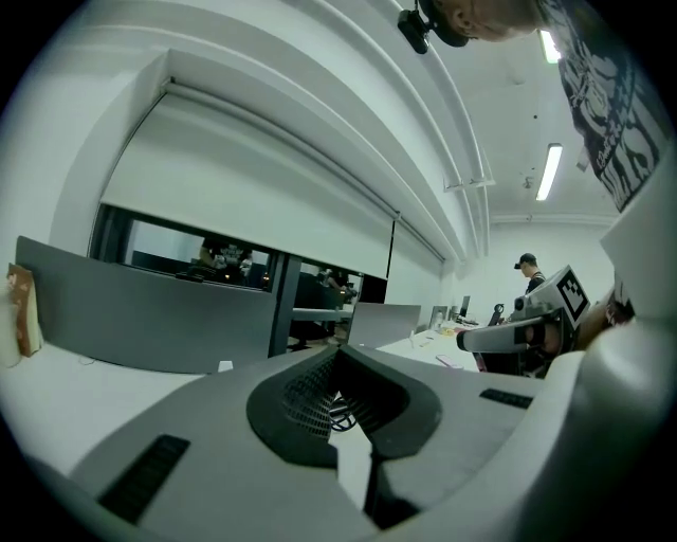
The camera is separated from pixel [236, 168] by 54 cm.
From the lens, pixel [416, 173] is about 102 cm away.
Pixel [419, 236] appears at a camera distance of 165 cm.
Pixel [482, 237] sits 178 cm from the camera.
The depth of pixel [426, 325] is 213 cm.
